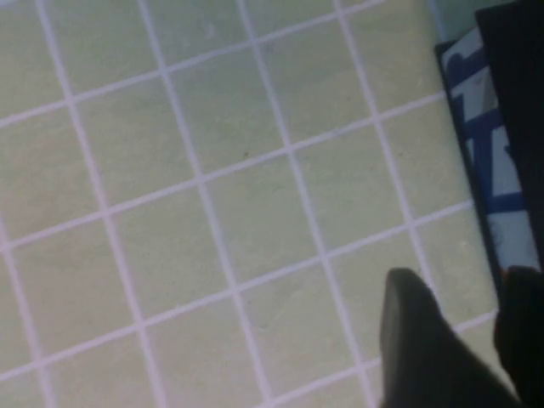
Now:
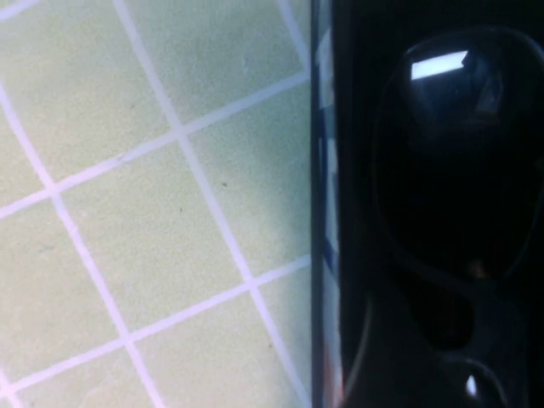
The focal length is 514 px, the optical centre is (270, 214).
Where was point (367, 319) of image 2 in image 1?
on the gripper
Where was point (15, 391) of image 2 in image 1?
[237, 291]
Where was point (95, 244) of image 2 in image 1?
[310, 186]
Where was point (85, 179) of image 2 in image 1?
[309, 142]
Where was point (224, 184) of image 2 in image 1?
[399, 154]
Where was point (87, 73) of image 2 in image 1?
[319, 75]
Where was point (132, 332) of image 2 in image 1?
[327, 251]
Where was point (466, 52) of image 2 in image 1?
out of view
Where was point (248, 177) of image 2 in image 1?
[415, 150]
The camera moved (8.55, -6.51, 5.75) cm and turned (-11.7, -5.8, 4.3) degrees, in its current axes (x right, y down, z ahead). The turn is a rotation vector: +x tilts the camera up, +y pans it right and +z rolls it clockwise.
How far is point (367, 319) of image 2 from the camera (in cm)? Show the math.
In image 1: it moves with the camera, so can't triangulate
Depth by eye ≈ 9.2 cm
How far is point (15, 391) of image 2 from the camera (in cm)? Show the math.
In image 1: (237, 291)
Lens distortion: small
Corrected for the turn = (237, 291) rotated by (11.7, 5.8, -4.3) degrees = (291, 186)
Shift in x = 291 − 15 = 276 px
Pixels from centre = 291 − 270 = 21 px
Depth = (focal length × move right − pixels from centre × move ahead) / shift = (514 × 8.55 − 21 × 5.75) / 276 = (4394.7 − 120.75) / 276 = 4273.95 / 276 = 15.5 cm
